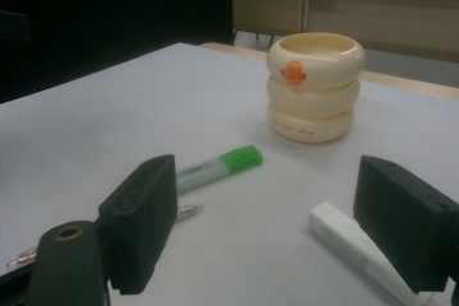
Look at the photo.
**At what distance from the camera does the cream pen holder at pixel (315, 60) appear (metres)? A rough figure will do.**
~0.26 metres

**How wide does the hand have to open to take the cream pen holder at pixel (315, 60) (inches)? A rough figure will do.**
~4 inches

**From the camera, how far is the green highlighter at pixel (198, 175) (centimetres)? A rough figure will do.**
~27 centimetres

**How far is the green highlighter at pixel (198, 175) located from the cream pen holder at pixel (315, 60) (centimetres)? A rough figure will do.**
~16 centimetres

